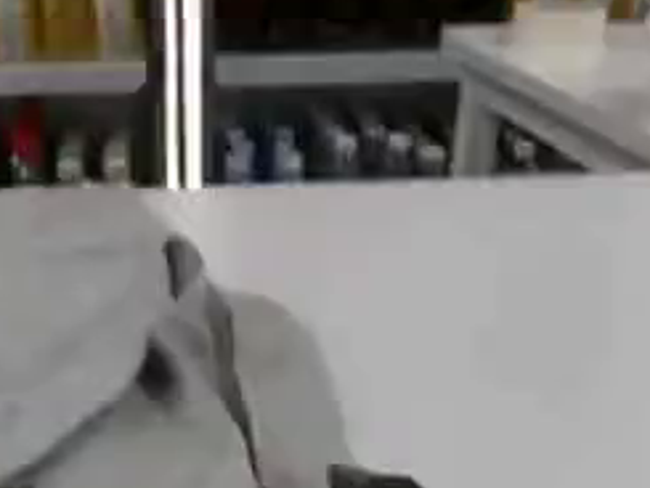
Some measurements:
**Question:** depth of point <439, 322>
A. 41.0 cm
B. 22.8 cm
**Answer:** A

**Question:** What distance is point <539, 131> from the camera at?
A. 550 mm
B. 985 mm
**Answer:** B

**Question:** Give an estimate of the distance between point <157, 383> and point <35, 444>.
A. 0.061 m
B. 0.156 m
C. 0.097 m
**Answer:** A

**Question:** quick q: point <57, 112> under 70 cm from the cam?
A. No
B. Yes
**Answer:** A

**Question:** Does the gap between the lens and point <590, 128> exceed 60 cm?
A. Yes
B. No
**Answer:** A

